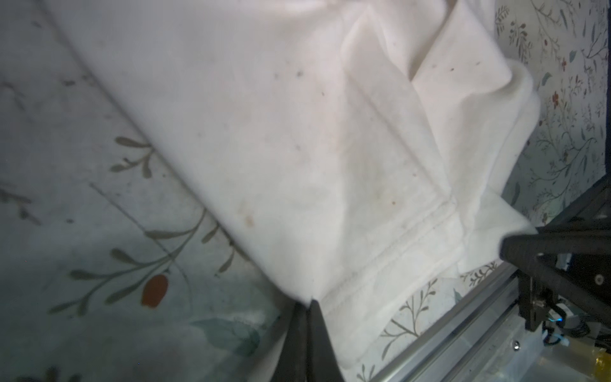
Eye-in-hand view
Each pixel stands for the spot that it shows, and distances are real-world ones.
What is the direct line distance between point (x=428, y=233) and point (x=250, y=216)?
Around 8.8 centimetres
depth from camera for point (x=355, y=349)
Around 10.5 centimetres
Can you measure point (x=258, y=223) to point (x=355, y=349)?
Around 7.7 centimetres
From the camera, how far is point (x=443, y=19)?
Around 10.8 centimetres
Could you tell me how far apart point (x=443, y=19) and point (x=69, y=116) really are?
Around 15.8 centimetres
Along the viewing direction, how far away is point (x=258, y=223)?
Around 8.4 centimetres
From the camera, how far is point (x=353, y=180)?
Around 9.9 centimetres
